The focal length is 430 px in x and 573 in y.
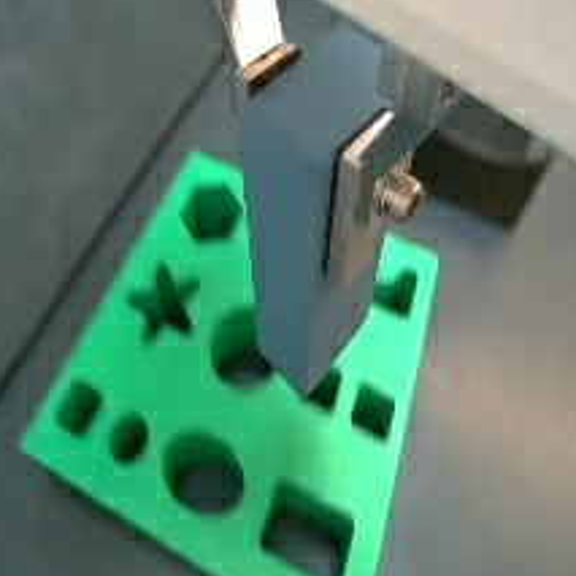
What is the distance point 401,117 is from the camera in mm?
108

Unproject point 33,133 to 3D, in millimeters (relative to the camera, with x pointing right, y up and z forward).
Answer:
(-220, 100, 362)

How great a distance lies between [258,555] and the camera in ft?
0.80

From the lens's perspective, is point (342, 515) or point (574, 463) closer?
point (342, 515)

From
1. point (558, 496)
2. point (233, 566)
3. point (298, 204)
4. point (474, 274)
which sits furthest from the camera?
point (474, 274)

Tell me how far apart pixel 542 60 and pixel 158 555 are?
30.3 centimetres

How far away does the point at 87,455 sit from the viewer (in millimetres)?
264

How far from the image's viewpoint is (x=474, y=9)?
66 mm

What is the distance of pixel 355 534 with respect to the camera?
0.827 feet

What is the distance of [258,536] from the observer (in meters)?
0.25

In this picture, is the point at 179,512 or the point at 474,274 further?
the point at 474,274

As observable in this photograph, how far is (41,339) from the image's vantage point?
1.159 feet

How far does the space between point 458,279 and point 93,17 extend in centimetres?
39.7

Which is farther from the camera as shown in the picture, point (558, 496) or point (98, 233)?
point (98, 233)

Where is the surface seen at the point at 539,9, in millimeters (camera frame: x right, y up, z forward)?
(36, 30, 62)

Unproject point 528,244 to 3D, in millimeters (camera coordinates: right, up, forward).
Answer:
(236, 32, 420)

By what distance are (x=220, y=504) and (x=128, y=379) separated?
0.09m

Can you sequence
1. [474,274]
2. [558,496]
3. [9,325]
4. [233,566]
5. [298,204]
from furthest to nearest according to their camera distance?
[474,274] > [9,325] > [558,496] > [233,566] > [298,204]

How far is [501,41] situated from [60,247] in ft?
1.27

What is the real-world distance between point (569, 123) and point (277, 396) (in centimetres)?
24.1

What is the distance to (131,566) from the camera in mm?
281

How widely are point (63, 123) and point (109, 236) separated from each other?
8.5 centimetres

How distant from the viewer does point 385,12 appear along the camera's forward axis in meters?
0.07
